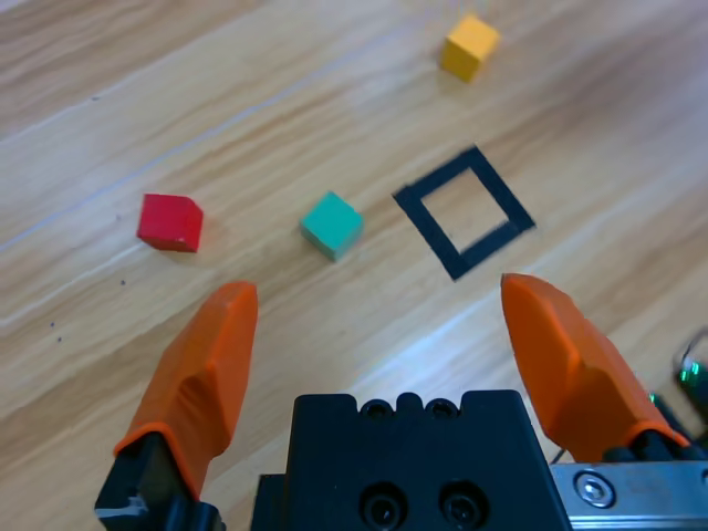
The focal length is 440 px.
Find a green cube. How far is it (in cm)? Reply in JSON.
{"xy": [331, 226], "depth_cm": 37.2}
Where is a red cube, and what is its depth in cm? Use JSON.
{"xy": [170, 220], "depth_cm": 36.8}
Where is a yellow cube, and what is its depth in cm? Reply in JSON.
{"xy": [469, 47], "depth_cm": 42.1}
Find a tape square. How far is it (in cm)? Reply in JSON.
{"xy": [465, 211], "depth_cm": 42.2}
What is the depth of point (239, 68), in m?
0.45
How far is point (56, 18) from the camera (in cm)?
46.1
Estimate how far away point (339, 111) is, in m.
0.44
